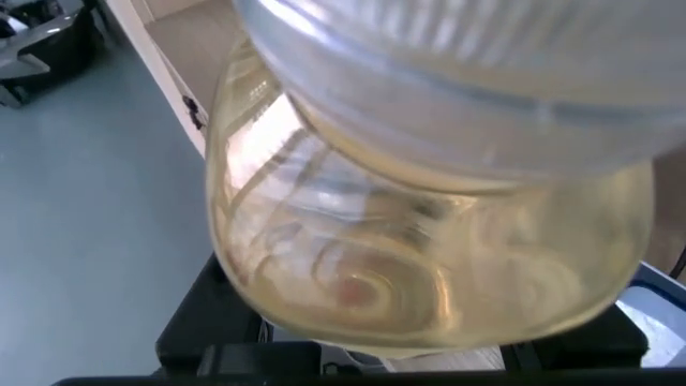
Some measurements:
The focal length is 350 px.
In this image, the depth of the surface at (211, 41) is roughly 54 cm.
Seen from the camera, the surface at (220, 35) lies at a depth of 55 cm.
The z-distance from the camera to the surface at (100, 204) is 123 cm.
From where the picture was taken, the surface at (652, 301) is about 17 cm away.
